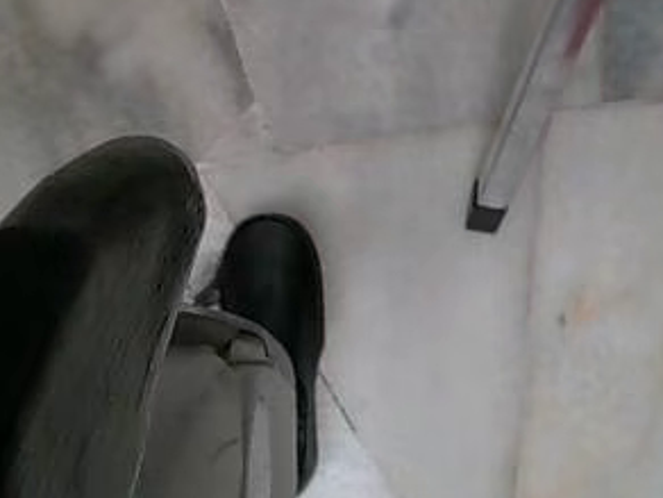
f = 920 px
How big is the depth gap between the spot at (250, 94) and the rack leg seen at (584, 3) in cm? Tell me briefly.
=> Estimated 14.1 cm.
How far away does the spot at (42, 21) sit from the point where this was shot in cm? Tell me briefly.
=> Roughly 62.5 cm from the viewpoint.
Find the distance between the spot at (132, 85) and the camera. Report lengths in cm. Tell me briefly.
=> The spot at (132, 85) sits about 63.1 cm away.
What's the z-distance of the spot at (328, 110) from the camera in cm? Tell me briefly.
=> It's 62.7 cm away.
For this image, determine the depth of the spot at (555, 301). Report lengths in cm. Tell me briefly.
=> The spot at (555, 301) sits about 64.4 cm away.
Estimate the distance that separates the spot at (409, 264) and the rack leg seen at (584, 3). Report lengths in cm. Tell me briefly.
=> They're about 23.0 cm apart.
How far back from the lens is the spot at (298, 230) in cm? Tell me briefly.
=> I'd estimate 63.1 cm.
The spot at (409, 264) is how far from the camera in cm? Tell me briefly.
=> 64.4 cm from the camera.
